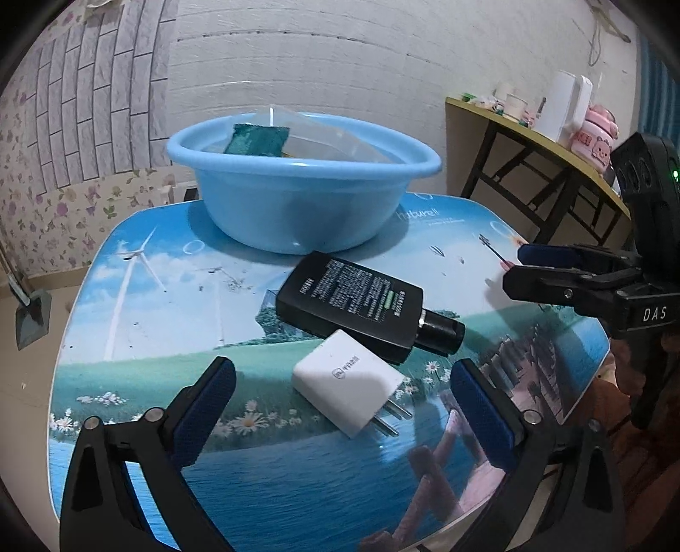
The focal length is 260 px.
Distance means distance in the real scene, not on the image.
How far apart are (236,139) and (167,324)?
0.153 meters

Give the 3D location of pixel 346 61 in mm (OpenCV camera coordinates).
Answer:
(13, -644, 549)

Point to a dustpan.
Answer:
(30, 314)

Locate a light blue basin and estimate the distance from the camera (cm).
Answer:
(298,203), 16.2 cm

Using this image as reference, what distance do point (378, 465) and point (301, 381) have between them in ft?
0.199

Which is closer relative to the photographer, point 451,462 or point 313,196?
point 451,462

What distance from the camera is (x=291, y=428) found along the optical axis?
11.9cm

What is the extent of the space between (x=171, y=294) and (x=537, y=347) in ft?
1.019

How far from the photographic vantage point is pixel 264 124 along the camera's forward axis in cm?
21.8

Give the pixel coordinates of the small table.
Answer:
(170, 340)

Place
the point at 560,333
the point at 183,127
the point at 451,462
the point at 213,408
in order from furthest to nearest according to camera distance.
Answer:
the point at 183,127 → the point at 560,333 → the point at 451,462 → the point at 213,408

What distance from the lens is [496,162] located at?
0.777m

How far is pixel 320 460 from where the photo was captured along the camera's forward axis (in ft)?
0.355

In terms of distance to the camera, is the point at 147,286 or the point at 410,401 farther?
the point at 147,286

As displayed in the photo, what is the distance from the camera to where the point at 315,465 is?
0.348 feet

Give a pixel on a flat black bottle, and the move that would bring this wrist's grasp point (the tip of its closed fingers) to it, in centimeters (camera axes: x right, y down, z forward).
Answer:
[353,305], offset (0.7, -2.2, 2.6)

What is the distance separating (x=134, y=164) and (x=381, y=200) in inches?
32.73

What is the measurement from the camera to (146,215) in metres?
0.241

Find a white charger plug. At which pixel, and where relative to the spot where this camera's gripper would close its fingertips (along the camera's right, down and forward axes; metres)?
(349, 389), offset (0.004, 0.014, -0.016)

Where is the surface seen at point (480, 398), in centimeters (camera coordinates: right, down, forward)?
(5.0, 4.1, 7.8)

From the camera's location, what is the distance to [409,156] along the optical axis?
251mm

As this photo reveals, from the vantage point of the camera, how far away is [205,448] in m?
0.100

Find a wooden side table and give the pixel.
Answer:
(531, 127)
